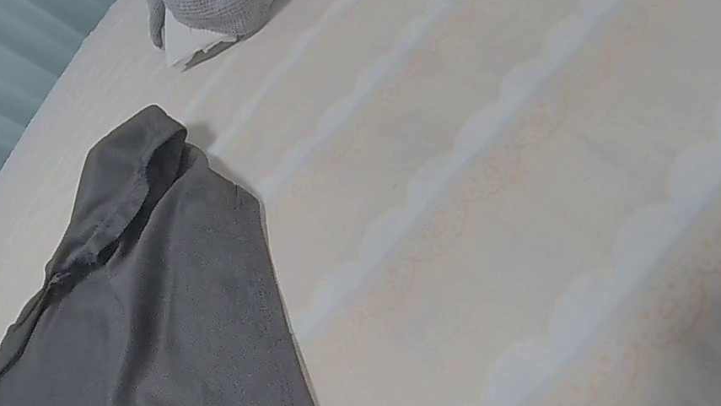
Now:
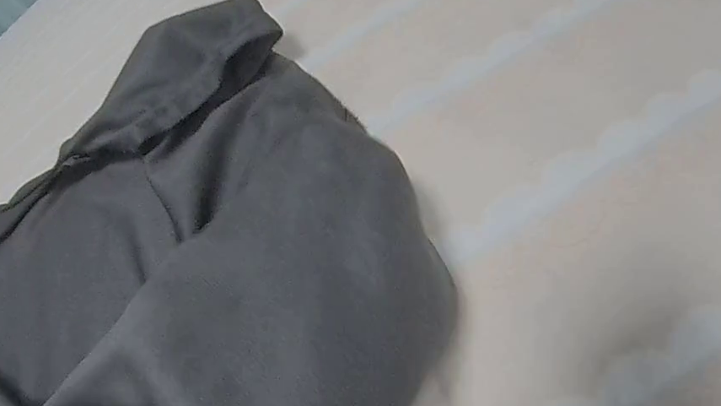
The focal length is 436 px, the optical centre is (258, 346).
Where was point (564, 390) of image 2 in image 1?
[446, 401]
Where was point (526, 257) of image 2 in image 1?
[398, 280]
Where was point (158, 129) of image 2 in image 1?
[111, 239]
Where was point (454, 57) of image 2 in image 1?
[327, 105]
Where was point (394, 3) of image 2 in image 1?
[279, 67]
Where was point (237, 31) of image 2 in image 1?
[150, 139]
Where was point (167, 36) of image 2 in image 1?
[101, 157]
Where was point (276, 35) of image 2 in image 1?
[181, 134]
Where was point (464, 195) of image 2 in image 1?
[341, 236]
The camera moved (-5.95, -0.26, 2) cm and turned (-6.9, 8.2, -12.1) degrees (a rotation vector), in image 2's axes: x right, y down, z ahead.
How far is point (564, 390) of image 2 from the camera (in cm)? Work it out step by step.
Same point in image 1: (446, 401)
Lens distortion: too large to triangulate
Depth ≈ 12.0 cm
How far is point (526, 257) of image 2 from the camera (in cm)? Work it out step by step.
Same point in image 1: (398, 280)
Lens distortion: too large to triangulate
Depth ≈ 13.8 cm
